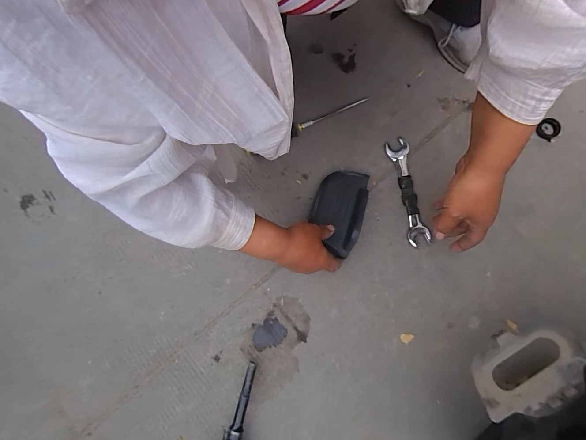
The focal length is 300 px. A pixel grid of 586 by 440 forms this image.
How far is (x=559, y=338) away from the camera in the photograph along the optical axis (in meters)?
0.340

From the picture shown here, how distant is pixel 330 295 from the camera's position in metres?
0.522

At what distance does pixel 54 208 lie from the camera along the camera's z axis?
1.839 feet

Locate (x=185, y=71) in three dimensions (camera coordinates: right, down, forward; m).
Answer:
(-0.068, -0.094, 0.187)

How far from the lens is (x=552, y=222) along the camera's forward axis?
53.1 cm

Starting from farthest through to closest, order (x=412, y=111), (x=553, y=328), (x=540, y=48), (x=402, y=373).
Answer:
1. (x=412, y=111)
2. (x=402, y=373)
3. (x=553, y=328)
4. (x=540, y=48)

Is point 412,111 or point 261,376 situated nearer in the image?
point 261,376

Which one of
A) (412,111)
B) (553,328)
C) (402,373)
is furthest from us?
(412,111)

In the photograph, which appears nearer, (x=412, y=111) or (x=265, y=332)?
(x=265, y=332)

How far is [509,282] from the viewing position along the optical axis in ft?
1.687

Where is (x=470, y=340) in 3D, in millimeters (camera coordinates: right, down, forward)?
(301, 204, 502)

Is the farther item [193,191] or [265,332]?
[265,332]

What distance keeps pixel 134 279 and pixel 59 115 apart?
401 mm

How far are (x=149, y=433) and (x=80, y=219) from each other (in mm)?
397

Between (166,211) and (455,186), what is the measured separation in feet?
1.106

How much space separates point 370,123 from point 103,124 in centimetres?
47.4

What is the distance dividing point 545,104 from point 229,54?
0.292 metres

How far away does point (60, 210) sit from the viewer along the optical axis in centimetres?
56.3

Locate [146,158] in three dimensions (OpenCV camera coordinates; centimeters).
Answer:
(-12.6, -5.3, 25.4)

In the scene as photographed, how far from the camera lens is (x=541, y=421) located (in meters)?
0.306

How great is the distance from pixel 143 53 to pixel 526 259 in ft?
2.068

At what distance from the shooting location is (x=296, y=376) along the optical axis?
1.642ft

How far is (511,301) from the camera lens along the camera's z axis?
19.88 inches
